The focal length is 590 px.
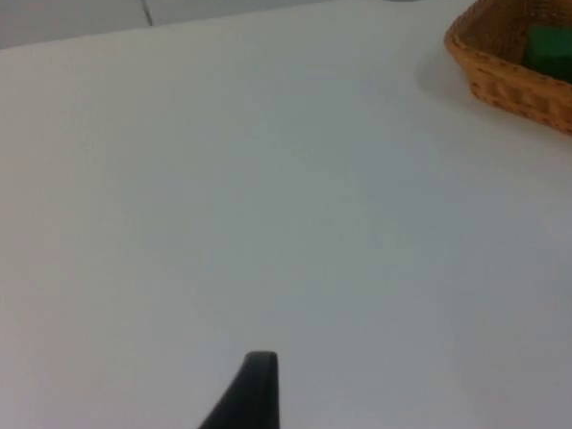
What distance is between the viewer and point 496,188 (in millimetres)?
524

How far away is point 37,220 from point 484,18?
0.474 m

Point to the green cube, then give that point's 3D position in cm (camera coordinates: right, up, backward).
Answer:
(558,52), at (24.7, 14.7, -54.0)

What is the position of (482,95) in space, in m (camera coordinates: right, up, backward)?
(0.195, 0.118, -0.591)

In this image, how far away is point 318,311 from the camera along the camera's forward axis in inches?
17.91

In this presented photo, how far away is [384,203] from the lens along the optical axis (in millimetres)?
523

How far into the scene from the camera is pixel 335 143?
0.578 meters

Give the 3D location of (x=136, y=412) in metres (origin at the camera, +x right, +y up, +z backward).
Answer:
(-0.104, -0.138, -0.413)

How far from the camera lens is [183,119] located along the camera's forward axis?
0.619m

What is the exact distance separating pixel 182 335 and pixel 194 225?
0.358 feet

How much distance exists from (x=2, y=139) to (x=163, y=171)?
18.5 cm

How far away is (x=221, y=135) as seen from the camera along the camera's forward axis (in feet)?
1.966

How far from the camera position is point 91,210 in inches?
21.41

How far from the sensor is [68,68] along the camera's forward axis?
694mm

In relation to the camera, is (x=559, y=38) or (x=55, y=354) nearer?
(x=55, y=354)

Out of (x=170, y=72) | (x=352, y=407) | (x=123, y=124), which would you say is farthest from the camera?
(x=170, y=72)

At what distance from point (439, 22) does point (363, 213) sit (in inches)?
12.11

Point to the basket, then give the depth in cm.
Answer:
[512,83], 53.3 cm

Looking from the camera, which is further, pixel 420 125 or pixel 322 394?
pixel 420 125
